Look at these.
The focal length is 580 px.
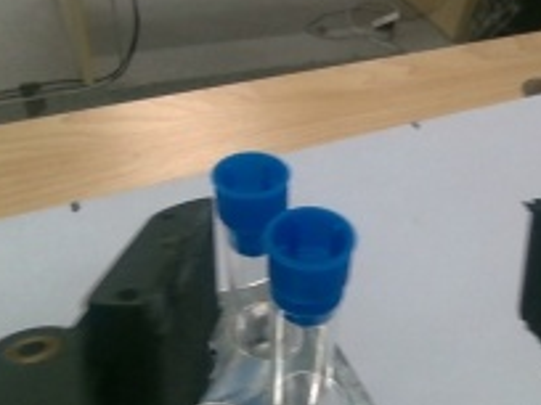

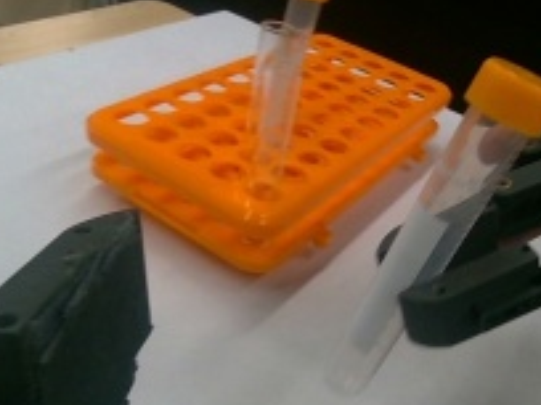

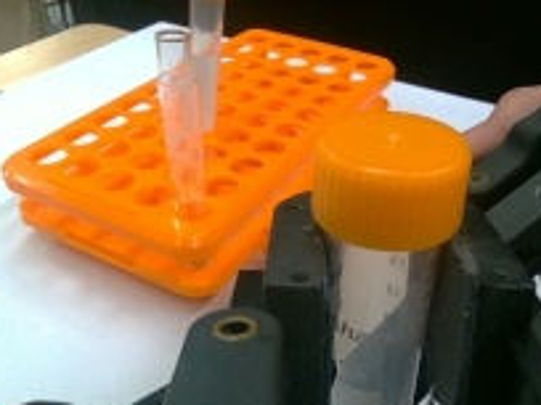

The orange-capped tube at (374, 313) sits 8.8 centimetres from the camera.
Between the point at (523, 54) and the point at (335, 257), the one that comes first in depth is the point at (335, 257).
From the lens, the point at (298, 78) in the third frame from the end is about 41.7 centimetres away.
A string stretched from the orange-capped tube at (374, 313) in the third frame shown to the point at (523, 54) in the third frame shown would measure 102.8 centimetres.
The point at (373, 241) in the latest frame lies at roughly 8.2 centimetres from the camera.
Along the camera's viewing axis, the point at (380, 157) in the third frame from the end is 32.5 centimetres out.
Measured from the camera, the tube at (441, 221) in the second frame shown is 14.8 centimetres away.
